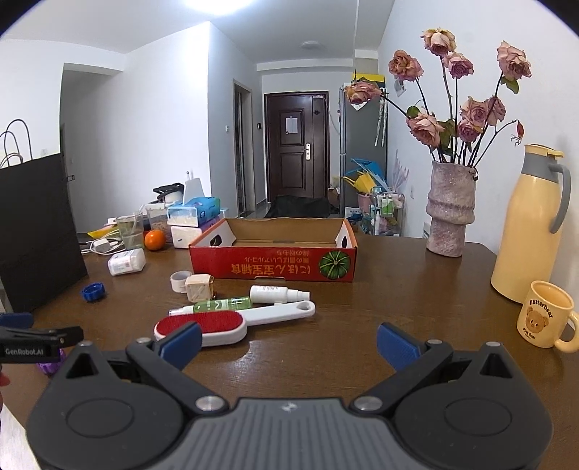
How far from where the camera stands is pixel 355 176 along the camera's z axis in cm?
283.9

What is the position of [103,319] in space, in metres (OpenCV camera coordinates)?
(-0.333, 0.104, 0.386)

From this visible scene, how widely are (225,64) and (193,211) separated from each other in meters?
3.24

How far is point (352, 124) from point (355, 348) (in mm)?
3060

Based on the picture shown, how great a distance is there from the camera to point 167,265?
1.970ft

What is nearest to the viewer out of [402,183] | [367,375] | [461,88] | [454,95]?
[367,375]

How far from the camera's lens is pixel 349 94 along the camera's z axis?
0.47 metres

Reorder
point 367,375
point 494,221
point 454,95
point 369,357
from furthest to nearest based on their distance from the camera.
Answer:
point 454,95
point 494,221
point 369,357
point 367,375

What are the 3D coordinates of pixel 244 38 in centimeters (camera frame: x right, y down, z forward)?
(-64.4, -305.6, 270.2)

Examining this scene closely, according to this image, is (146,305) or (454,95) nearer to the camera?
(146,305)

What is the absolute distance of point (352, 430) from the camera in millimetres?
46

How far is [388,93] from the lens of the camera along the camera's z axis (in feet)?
8.02

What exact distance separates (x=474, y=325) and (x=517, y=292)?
0.514ft

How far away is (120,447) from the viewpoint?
35mm

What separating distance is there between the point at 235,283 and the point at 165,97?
313.8 cm

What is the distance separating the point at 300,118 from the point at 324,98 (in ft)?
1.89

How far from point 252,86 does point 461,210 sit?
441.1 centimetres

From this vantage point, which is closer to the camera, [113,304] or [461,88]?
[113,304]

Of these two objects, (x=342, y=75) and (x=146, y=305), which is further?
(x=342, y=75)

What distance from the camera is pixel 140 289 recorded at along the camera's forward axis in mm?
490

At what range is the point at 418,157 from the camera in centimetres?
166.3

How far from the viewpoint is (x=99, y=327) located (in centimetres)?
36.6

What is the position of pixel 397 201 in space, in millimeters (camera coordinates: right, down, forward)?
(861, -479, 2022)
